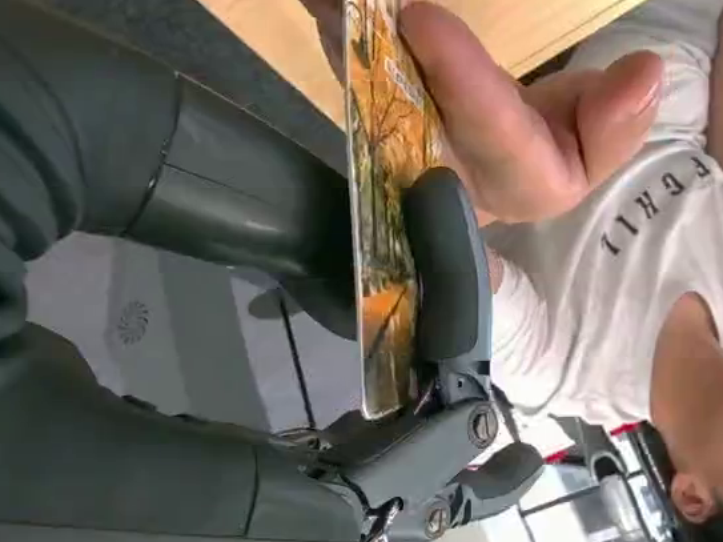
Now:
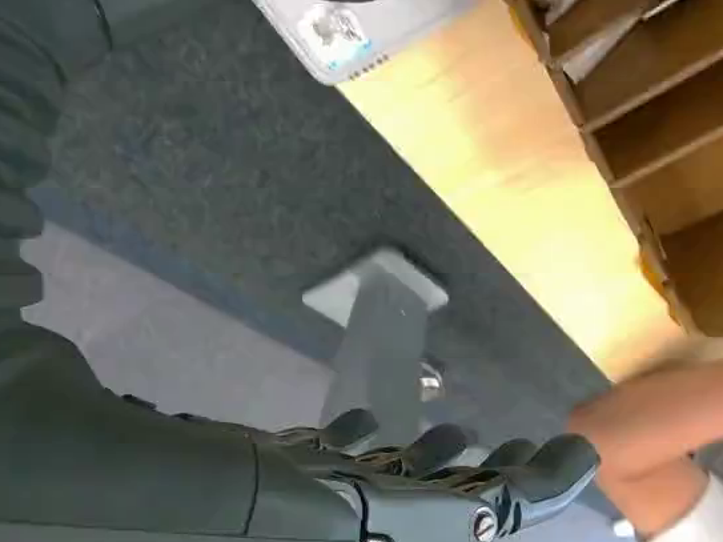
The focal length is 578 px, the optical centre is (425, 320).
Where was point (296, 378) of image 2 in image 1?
[96, 267]
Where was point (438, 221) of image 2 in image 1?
[208, 53]
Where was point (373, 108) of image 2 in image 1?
out of view
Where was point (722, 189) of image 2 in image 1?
out of view
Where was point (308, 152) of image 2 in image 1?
out of view
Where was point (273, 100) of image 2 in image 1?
out of view
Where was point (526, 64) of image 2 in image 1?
out of view
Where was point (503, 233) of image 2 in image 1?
out of view
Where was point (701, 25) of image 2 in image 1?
out of view
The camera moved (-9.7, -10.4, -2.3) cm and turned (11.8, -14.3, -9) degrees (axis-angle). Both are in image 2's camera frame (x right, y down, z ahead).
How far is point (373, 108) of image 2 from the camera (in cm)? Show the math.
In image 1: out of view, so can't triangulate
Depth ≈ 30.3 cm
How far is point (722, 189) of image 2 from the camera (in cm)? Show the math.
In image 1: out of view, so can't triangulate
Depth ≈ 26.0 cm
